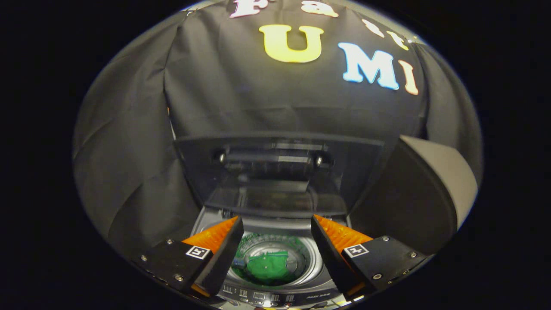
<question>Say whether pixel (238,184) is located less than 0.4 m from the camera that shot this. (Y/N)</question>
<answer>Y</answer>
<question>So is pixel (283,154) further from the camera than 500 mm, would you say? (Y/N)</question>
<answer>N</answer>
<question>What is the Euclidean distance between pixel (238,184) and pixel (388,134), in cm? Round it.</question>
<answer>approx. 87 cm</answer>
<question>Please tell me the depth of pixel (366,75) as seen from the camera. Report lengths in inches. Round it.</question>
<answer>approx. 19 in</answer>
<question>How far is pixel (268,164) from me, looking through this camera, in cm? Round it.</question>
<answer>approx. 21 cm</answer>
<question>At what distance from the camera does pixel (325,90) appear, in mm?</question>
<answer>approx. 571 mm</answer>
